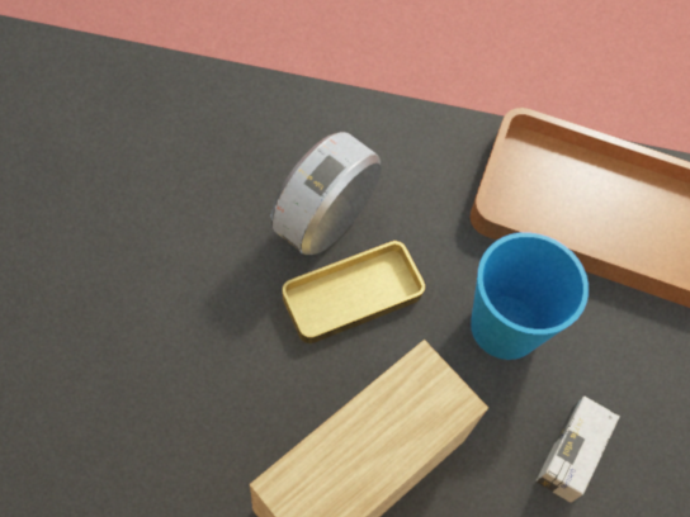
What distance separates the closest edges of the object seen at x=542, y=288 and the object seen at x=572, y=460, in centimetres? 4
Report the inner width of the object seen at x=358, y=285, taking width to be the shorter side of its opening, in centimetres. 4
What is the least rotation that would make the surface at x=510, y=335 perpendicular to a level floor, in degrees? 7
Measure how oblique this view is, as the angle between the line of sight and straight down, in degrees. 26
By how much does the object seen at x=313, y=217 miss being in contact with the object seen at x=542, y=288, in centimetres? 10
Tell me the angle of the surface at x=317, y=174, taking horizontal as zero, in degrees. 16
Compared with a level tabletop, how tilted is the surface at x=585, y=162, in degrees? 0
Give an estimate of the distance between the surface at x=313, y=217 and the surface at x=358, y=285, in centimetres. 8
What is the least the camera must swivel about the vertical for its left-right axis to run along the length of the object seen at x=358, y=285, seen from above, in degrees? 24
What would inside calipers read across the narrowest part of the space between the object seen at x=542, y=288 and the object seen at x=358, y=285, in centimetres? 4
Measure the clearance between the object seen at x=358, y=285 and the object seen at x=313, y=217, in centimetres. 1
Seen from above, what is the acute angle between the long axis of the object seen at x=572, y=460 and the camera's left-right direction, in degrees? 59
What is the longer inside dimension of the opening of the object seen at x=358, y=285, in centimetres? 9
